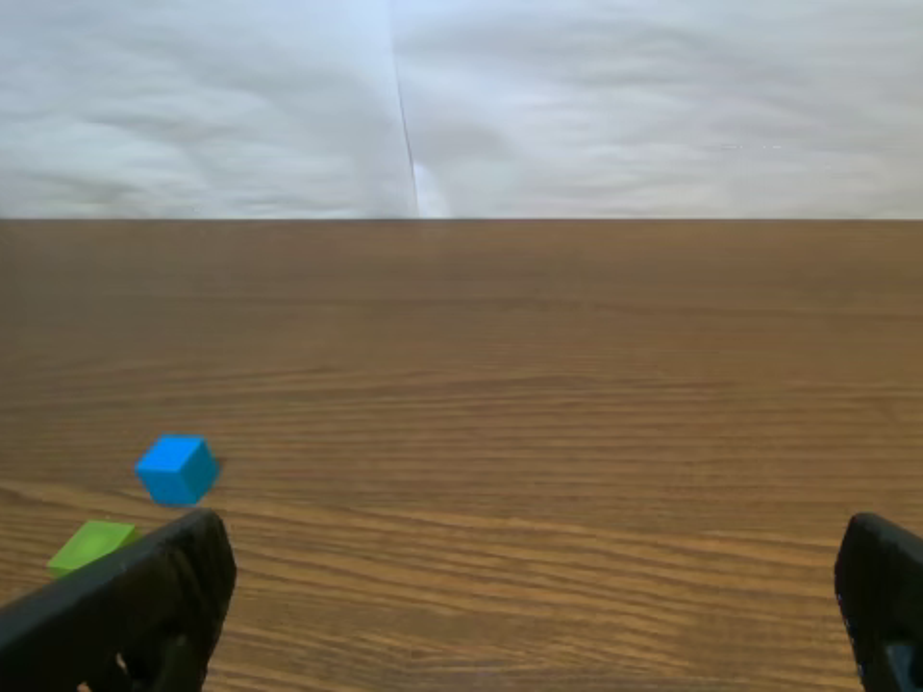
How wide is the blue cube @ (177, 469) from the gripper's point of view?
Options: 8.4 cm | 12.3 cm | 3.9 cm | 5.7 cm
3.9 cm

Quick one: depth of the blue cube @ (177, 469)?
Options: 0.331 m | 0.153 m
0.331 m

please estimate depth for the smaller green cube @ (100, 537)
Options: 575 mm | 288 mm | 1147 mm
288 mm

